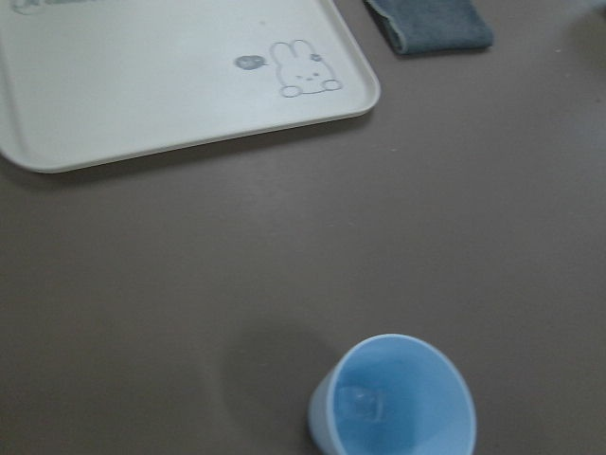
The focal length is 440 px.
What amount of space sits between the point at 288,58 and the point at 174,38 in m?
0.11

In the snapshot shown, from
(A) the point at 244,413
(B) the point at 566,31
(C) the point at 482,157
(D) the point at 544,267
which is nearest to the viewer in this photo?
(A) the point at 244,413

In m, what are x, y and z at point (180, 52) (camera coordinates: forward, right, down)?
(0.400, -0.112, -0.161)

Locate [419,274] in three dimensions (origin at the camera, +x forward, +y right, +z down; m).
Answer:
(0.356, 0.094, 0.036)

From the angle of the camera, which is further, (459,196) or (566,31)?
(566,31)

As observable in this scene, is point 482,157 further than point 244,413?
Yes

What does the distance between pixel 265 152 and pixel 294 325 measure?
5.83 inches

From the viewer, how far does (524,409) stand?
12.92 inches

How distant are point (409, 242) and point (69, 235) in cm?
26.3

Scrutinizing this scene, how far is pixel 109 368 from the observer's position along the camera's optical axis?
0.963 ft

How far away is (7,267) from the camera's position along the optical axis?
308 mm

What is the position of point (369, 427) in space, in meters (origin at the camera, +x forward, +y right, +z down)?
(0.298, 0.045, 0.134)

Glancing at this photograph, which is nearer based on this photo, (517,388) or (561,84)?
(517,388)

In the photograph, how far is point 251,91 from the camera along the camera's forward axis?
396 millimetres

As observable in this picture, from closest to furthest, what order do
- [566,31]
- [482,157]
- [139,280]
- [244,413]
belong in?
[244,413] → [139,280] → [482,157] → [566,31]

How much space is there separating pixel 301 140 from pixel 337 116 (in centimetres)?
4.1

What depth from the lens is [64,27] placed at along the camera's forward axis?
392mm

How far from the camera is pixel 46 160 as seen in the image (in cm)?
34.1

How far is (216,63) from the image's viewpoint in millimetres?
401

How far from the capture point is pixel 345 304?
13.26 inches

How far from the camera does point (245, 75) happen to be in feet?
1.32

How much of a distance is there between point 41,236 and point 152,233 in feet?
0.26

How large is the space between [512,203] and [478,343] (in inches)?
5.34
